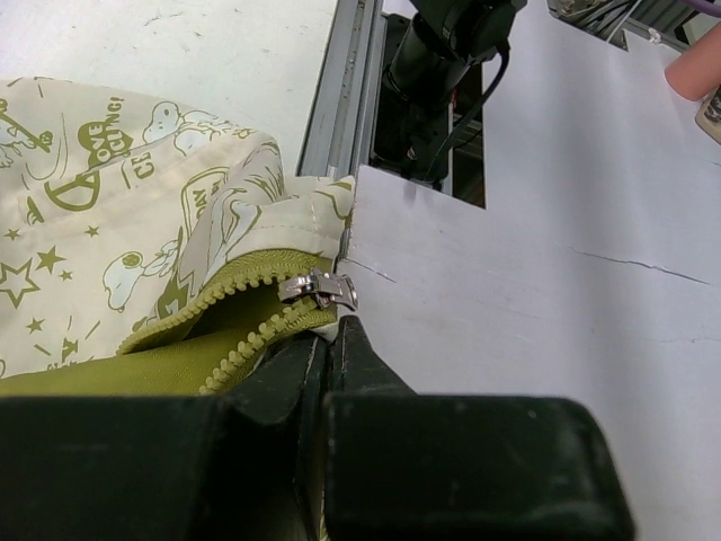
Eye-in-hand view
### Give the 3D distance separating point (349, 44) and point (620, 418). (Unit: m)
0.413 m

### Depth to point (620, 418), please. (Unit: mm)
351 mm

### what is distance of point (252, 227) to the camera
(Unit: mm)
130 mm

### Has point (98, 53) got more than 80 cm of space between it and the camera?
No

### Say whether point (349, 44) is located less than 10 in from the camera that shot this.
No

